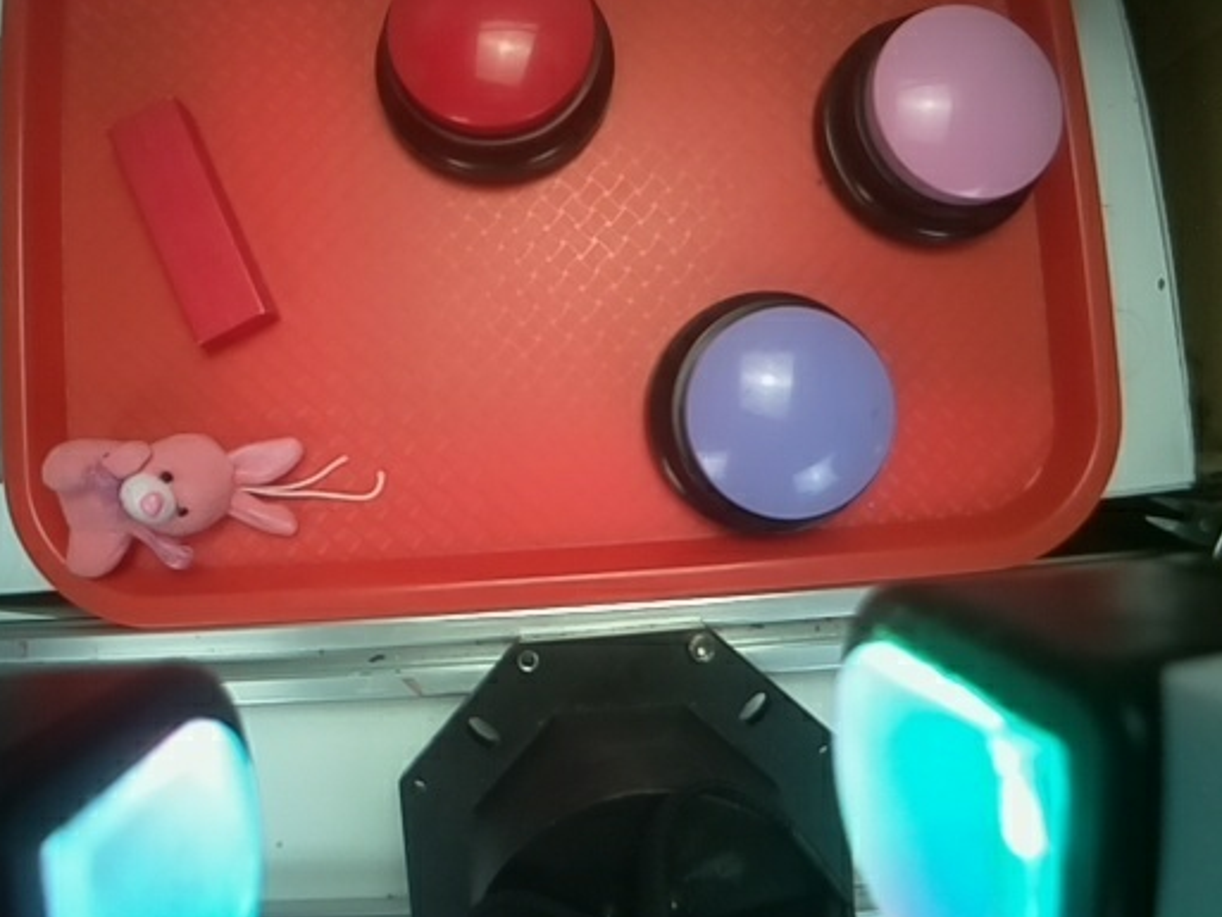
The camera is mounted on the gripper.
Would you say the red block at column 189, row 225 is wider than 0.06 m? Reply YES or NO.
NO.
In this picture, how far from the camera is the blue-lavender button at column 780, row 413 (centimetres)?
Approx. 25.5 cm.
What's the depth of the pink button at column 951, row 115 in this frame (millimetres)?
Approx. 266 mm.
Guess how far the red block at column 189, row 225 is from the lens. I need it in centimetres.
Approx. 27.9 cm.
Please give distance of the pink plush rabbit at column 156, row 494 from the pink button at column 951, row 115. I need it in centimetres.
Approx. 30.0 cm.
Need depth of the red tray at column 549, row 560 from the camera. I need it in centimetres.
Approx. 28.2 cm.
